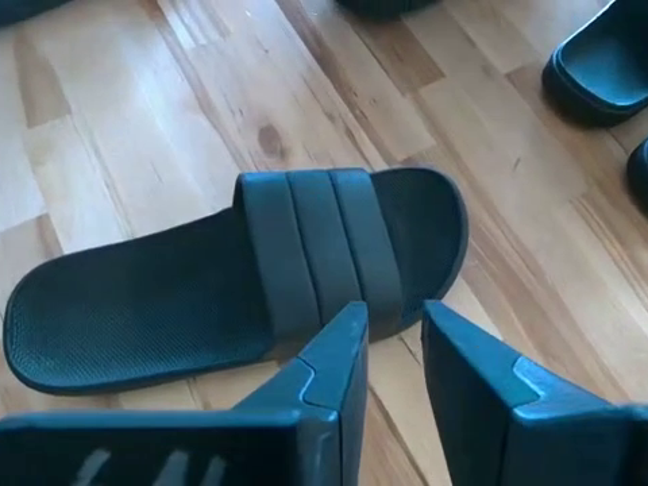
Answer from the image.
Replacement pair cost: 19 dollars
**I need the actual distance from point (556, 259) to the lone slide at (230, 276), not the on-screen one. A rough figure will do. Say it as you would aloud.**
Twenty-two centimetres

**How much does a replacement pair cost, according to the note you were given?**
19 dollars

**Need the farther of point (208, 348) and point (556, 259) from the camera.**
Point (556, 259)

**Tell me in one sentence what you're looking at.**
A dark slide sandal with a wide grooved strap lies on a light wood-look floor, with more dark footwear partly visible at the edges.

**Camera distance of the lone slide at (230, 276)? A rough figure will do. Say it as you would aloud.**
Twenty-six centimetres

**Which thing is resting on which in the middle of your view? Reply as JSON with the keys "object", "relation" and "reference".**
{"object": "slide sandal", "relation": "on", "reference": "wooden floor"}

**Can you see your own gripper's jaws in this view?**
Yes, both jaws.

